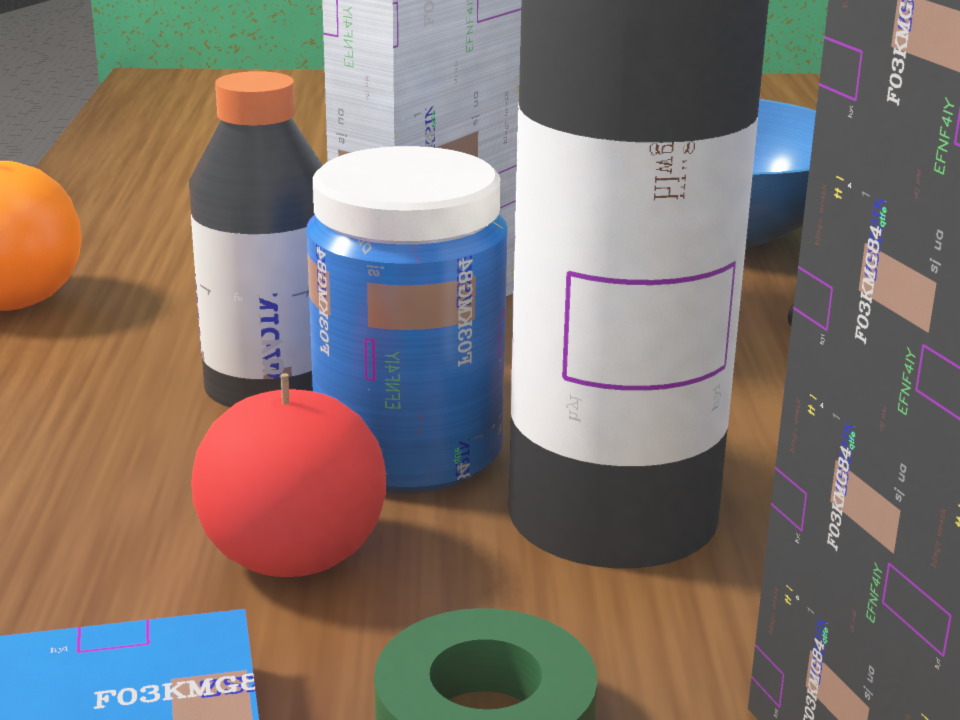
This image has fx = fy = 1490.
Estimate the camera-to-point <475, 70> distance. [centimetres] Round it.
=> 64
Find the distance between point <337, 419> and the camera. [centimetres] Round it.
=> 48
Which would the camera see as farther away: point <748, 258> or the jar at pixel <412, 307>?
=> point <748, 258>
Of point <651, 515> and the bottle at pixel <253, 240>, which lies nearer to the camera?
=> point <651, 515>
